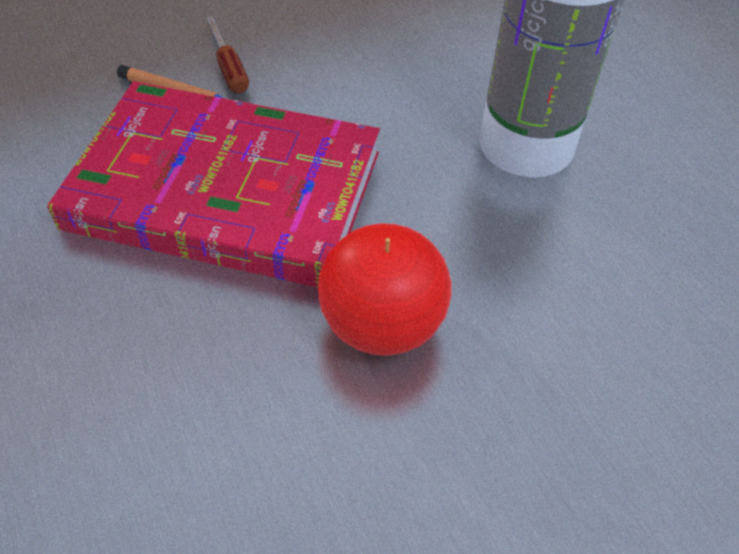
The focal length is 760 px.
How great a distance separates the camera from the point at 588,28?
0.48m

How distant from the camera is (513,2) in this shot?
1.624 ft

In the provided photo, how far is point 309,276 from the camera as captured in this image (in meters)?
0.51

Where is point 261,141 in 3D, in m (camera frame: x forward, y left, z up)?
(0.569, 0.081, 0.102)

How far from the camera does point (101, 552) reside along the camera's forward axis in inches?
16.17

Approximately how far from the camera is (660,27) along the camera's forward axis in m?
0.71

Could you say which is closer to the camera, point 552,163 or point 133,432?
point 133,432

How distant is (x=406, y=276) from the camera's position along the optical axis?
437 millimetres

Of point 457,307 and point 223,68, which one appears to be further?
point 223,68

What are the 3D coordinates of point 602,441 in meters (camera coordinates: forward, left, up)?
(0.457, -0.140, -0.099)

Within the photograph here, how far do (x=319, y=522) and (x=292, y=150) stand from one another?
0.27 meters

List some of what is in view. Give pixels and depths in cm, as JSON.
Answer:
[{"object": "book", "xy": [220, 181], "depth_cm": 54.3}, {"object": "screwdriver", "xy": [229, 64], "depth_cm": 63.6}]

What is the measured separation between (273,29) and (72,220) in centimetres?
27.5

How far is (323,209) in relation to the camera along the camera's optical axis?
52.9 cm

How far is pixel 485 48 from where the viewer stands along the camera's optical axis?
0.68 metres

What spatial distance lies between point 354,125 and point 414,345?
203 millimetres

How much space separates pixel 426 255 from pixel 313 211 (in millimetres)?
112

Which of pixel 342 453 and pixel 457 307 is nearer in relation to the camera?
pixel 342 453
